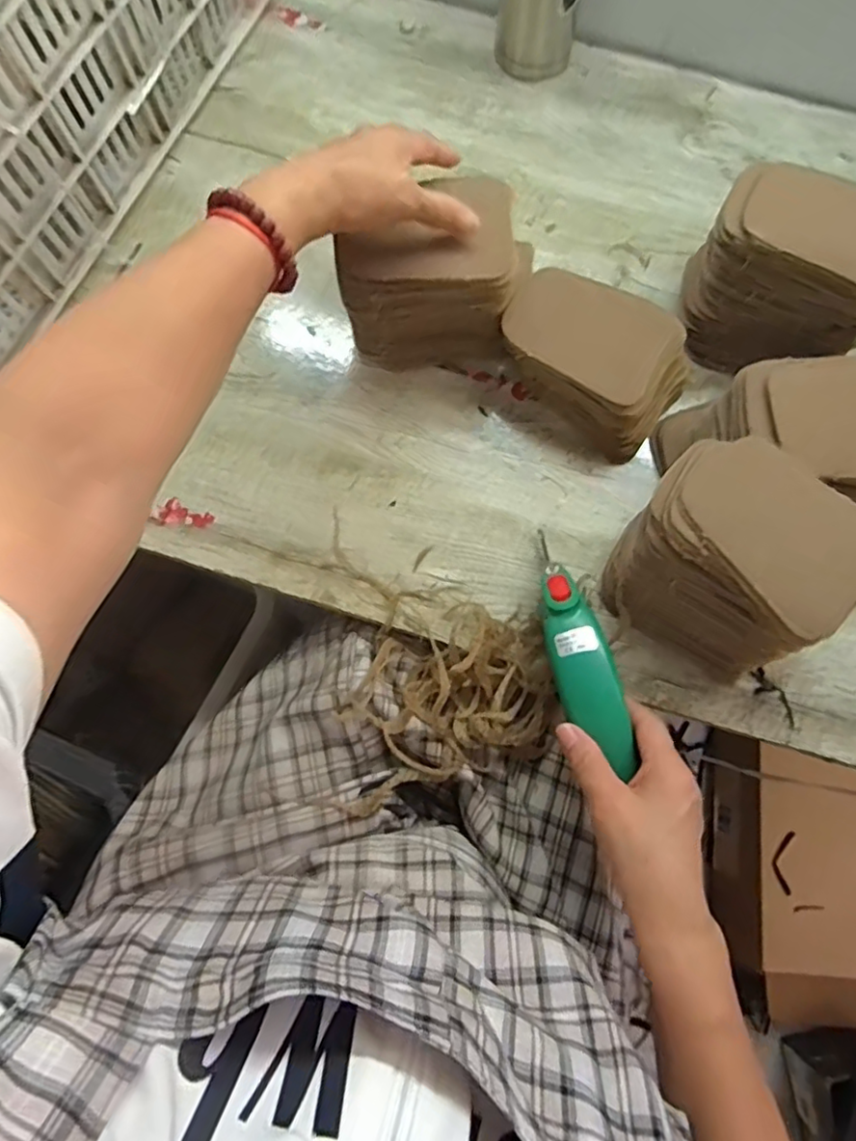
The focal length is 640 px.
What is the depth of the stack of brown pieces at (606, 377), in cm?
49.3
